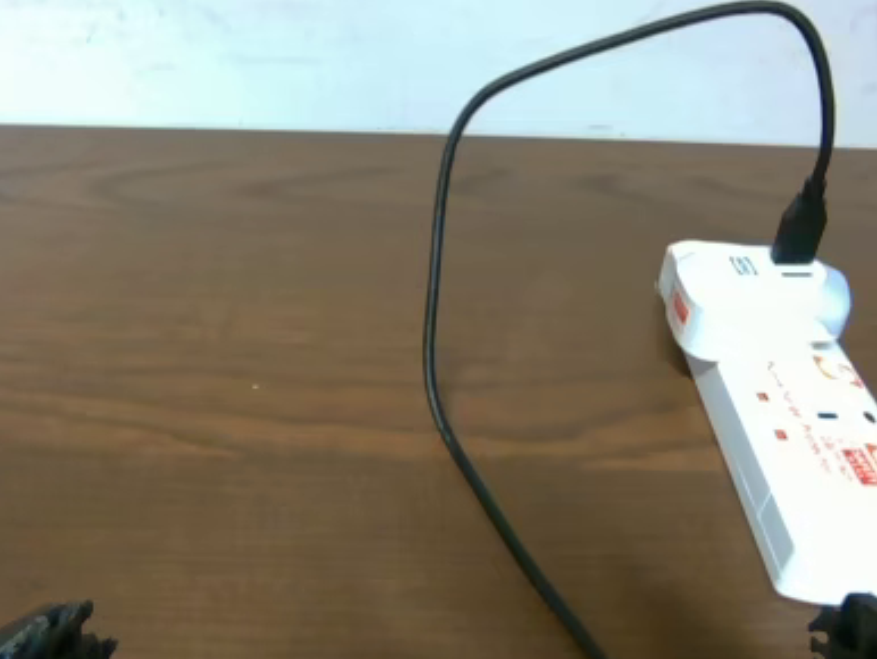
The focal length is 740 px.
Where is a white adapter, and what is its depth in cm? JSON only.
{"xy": [855, 532], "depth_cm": 23.5}
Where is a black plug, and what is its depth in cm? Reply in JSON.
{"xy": [805, 217], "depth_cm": 29.9}
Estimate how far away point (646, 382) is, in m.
0.333
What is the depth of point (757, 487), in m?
0.265
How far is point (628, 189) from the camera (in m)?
0.487
